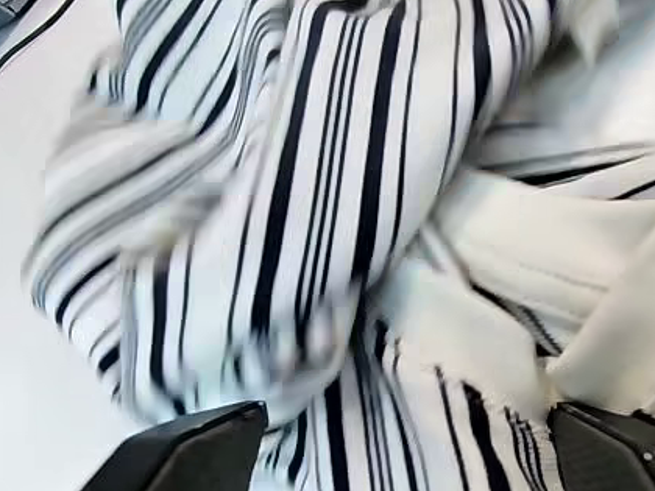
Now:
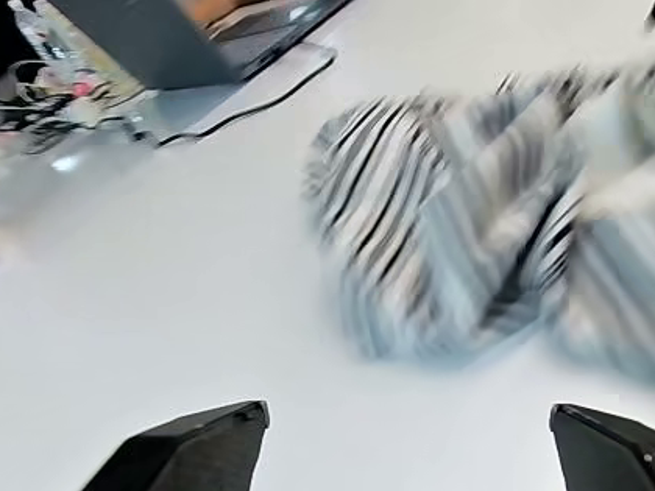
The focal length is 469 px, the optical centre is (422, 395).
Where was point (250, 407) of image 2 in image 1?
on the gripper
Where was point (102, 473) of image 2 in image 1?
on the gripper
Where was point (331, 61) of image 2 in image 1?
out of view
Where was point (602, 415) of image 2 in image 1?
on the gripper
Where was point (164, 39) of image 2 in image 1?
out of view
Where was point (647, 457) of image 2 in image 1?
on the gripper
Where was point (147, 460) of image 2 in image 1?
on the gripper
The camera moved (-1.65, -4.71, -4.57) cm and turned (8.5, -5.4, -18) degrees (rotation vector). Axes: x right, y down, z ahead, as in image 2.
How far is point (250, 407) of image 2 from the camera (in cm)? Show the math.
Match in image 1: it moves with the camera, so can't triangulate
Depth ≈ 9.4 cm
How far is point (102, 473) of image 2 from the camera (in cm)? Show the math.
Match in image 1: it moves with the camera, so can't triangulate
Depth ≈ 6.5 cm
